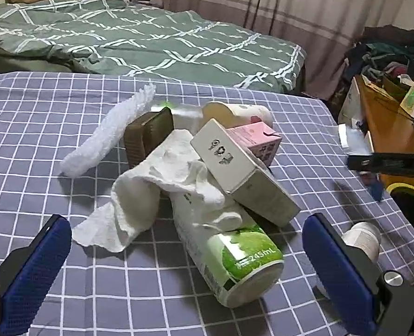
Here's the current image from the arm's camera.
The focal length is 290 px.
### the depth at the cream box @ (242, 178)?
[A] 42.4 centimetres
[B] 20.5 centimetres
B

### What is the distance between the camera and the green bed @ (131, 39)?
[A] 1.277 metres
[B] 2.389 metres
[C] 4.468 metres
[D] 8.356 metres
A

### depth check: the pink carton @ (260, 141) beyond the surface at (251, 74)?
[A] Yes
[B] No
B

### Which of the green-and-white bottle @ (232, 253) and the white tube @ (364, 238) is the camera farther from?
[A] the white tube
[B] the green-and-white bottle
A

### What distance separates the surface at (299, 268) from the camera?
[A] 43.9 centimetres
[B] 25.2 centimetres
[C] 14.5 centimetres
B

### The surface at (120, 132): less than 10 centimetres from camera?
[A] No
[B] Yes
A

